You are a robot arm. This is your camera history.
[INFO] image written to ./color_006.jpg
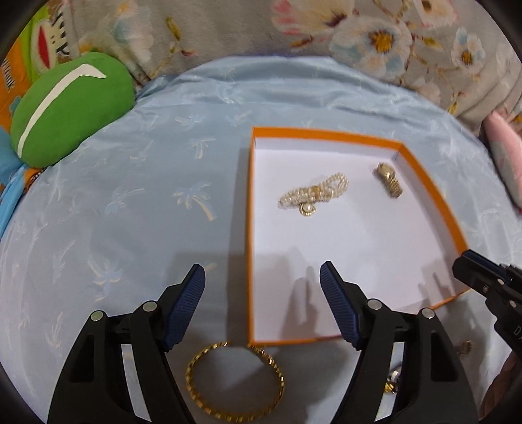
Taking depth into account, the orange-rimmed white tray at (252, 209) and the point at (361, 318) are 0.118 m apart.
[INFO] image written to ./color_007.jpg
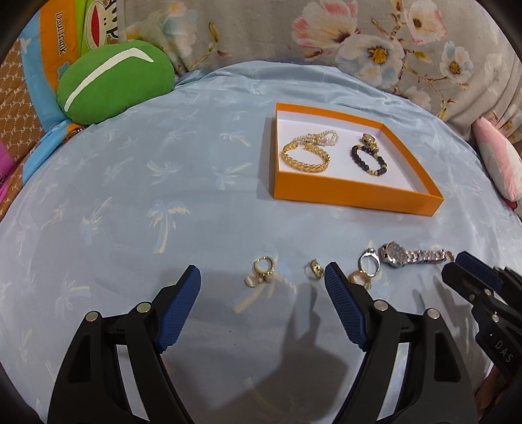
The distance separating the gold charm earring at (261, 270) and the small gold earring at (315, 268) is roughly 0.039 m.
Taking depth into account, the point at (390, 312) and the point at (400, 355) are 0.083 m apart.
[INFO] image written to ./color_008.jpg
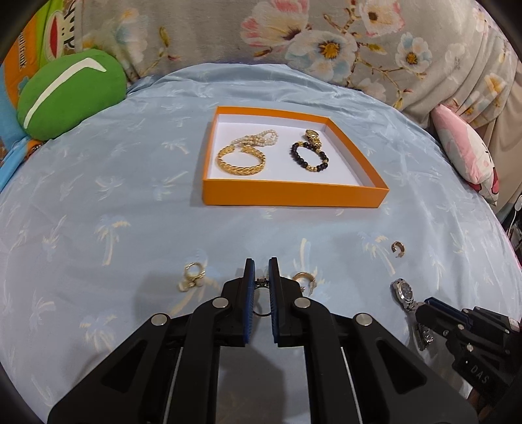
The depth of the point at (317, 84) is 0.447 m.
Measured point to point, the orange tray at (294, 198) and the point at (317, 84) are 0.432 m apart.
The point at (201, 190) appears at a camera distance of 0.203 m.
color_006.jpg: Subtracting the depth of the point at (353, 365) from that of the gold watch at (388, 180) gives 0.101 m.
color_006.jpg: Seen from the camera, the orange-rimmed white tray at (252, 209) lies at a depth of 0.165 m.
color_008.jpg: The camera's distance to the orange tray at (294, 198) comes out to 0.194 m.
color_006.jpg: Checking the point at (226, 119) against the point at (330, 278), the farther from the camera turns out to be the point at (226, 119).
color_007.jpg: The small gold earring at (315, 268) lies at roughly 0.140 m from the camera.
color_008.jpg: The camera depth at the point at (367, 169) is 0.239 m.
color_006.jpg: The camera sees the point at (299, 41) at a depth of 0.322 m.
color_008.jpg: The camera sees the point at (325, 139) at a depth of 0.332 m.
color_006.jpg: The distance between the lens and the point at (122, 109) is 0.328 m.
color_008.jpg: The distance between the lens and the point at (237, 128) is 0.310 m.
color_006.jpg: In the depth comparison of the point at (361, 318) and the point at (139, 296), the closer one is the point at (361, 318).
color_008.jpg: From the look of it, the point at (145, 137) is 0.269 m from the camera.
